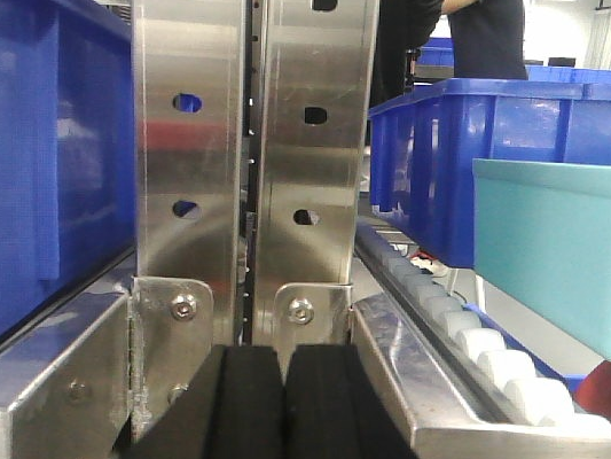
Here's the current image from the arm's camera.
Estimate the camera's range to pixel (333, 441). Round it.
Looks like 8 centimetres.
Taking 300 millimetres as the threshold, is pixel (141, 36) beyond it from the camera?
No
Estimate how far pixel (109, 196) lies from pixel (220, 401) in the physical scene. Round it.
Estimated: 35 centimetres.
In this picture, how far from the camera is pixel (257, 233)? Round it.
The depth is 27 centimetres.
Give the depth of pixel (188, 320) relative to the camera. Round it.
Looks like 27 centimetres.
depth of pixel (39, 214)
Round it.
I'd say 29 centimetres.
